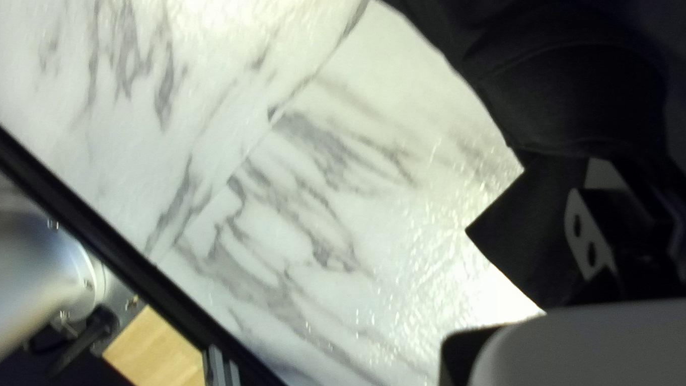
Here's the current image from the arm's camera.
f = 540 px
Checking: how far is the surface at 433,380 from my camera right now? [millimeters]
Roughly 386 millimeters.
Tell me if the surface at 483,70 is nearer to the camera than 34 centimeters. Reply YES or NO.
YES.
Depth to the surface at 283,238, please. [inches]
Roughly 14.9 inches.
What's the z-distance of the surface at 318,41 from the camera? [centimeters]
Roughly 30.1 centimeters.
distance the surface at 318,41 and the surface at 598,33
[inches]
Roughly 6.6 inches.
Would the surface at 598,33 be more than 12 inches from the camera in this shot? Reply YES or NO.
NO.
